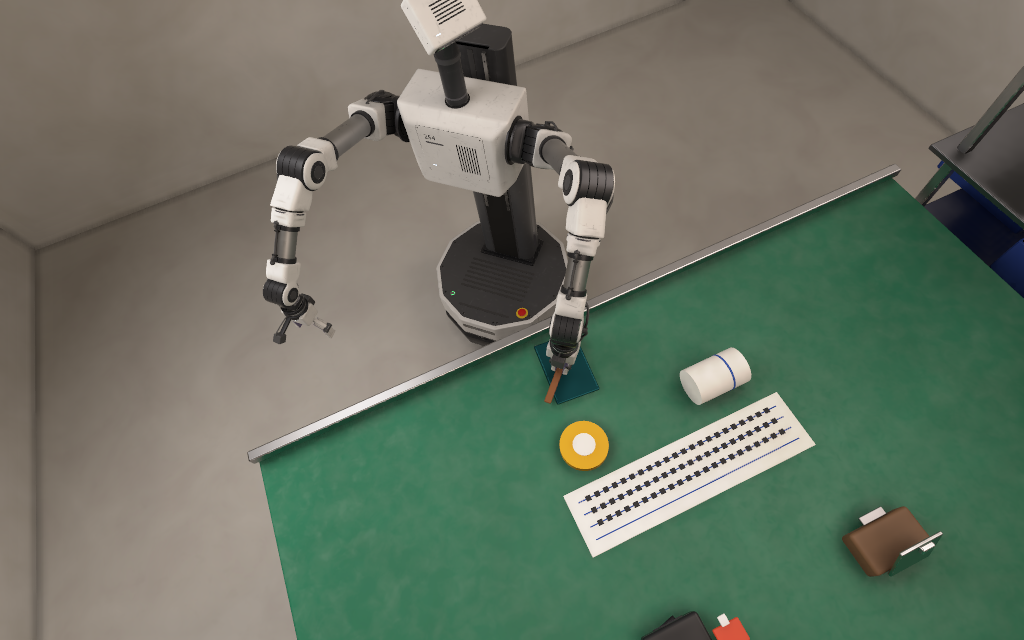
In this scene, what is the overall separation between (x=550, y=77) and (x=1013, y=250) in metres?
2.35

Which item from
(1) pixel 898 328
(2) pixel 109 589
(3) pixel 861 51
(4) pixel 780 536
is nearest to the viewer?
(4) pixel 780 536

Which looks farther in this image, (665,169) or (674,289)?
(665,169)

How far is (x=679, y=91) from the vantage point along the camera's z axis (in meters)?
3.05

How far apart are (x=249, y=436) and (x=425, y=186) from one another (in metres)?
1.48

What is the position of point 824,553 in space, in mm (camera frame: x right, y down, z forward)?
(688, 514, 1217)

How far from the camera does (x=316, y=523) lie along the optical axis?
135.5cm

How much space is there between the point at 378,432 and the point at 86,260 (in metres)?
2.44

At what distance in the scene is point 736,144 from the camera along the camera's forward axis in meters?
2.83

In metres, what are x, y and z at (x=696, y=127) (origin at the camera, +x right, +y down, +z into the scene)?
(0.973, -1.016, 2.917)

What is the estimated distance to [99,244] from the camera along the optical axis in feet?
9.64

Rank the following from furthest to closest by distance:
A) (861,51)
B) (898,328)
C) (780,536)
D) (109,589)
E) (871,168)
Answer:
(861,51), (871,168), (109,589), (898,328), (780,536)

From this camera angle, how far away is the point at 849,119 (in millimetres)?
2840

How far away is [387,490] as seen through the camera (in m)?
1.38

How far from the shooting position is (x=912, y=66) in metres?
2.78

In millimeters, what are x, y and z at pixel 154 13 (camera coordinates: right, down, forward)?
(-1506, -1291, 2328)

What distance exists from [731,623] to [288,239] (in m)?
1.30

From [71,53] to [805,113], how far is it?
11.253 feet

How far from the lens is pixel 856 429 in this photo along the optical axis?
1335 millimetres

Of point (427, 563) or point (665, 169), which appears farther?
point (665, 169)

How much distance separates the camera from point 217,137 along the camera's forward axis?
2879mm

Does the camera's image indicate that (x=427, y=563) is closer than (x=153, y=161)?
Yes

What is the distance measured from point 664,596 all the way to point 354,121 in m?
1.39
